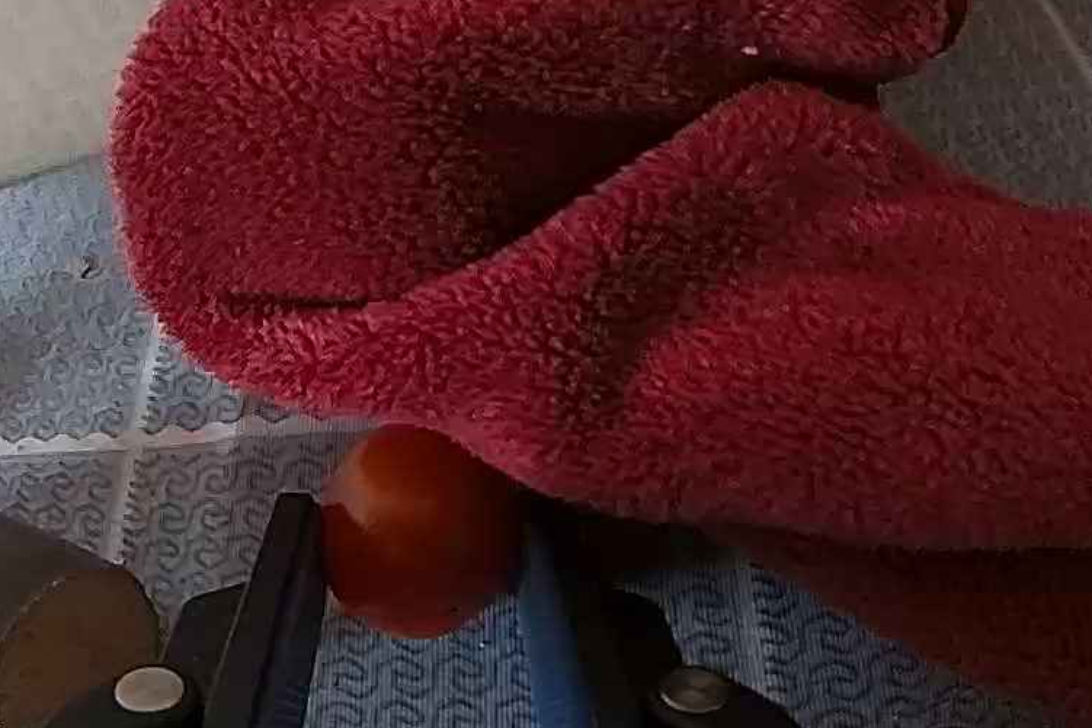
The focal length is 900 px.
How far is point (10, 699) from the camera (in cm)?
10.4
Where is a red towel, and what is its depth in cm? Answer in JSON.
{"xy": [729, 198], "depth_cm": 10.1}
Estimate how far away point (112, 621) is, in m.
0.121
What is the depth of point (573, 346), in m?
0.096
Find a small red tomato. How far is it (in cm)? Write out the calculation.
Location: (416, 547)
Edges: (328, 481), (501, 595)
Size in pixels = sqrt((501 - 328)**2 + (595 - 481)**2) = 207 px
True size ~ 2.7 cm
Depth = focal length * true size / size in pixels = 900 * 2.7 / 207 = 11.7 cm
